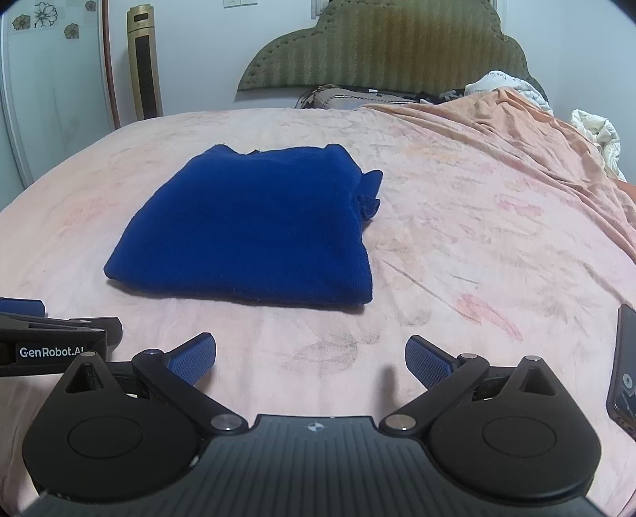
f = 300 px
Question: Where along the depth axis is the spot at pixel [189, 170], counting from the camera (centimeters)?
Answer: 30 cm, roughly.

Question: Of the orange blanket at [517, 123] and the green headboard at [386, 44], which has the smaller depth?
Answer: That would be the orange blanket.

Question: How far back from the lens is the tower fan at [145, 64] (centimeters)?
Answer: 91 cm, roughly.

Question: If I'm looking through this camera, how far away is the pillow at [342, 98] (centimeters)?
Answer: 104 cm, roughly.

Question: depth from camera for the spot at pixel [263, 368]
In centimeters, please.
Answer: It's about 17 cm away.

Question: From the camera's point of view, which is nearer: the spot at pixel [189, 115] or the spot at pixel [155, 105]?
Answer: It's the spot at pixel [189, 115].

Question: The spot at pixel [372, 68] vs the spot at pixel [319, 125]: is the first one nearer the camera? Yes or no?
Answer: No

